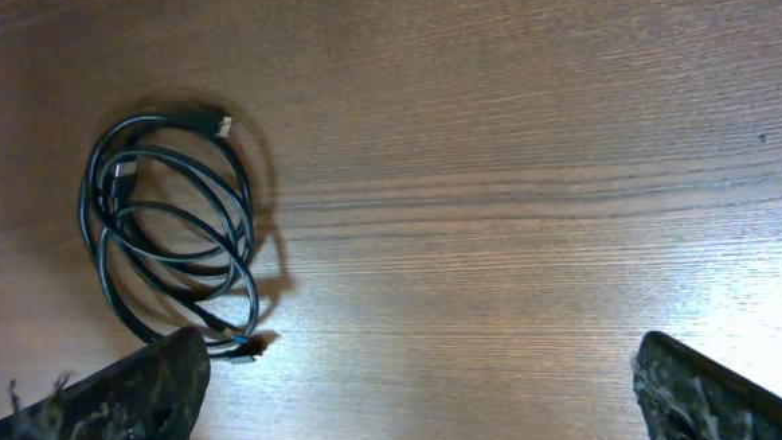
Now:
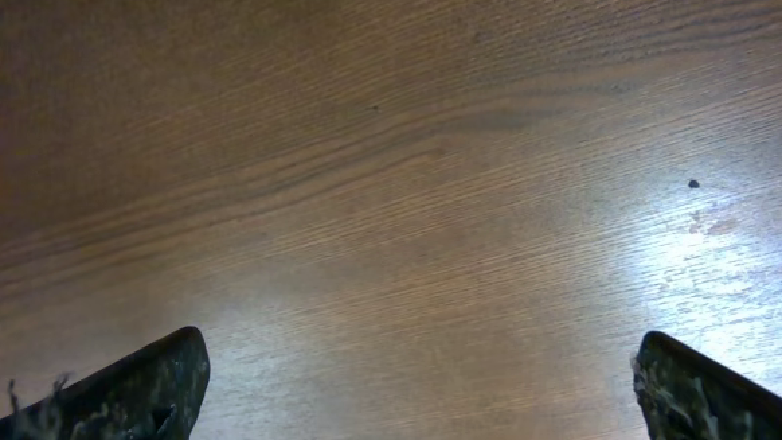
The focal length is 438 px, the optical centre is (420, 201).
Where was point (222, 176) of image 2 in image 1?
[545, 170]
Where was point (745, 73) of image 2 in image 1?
out of view
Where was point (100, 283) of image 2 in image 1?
[352, 247]
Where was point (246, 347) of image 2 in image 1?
[483, 351]
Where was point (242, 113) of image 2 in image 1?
[601, 109]
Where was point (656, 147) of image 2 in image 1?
out of view
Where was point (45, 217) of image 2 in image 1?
[325, 168]
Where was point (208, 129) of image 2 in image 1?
[554, 118]
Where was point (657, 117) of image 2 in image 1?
out of view
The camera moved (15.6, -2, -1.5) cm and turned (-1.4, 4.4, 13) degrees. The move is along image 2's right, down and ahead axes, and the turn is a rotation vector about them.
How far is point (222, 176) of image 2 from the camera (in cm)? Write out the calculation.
Match in image 1: (545, 170)
Lens distortion: small
Corrected for the turn = (545, 170) rotated by (1.4, -4.4, -13) degrees = (499, 137)
Disparity in x = 499 - 222 = 277 px
Pixels from centre = 499 - 420 = 79 px
Depth = (focal length * move right - pixels from centre * move ahead) / disparity = (438 * 15.6 - 79 * (-1.5)) / 277 = (6832.8 - (-118.5)) / 277 = 6951.3 / 277 = 25.1 cm
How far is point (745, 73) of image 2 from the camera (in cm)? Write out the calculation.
Match in image 1: out of view, so can't triangulate
Estimated depth: about 20.3 cm
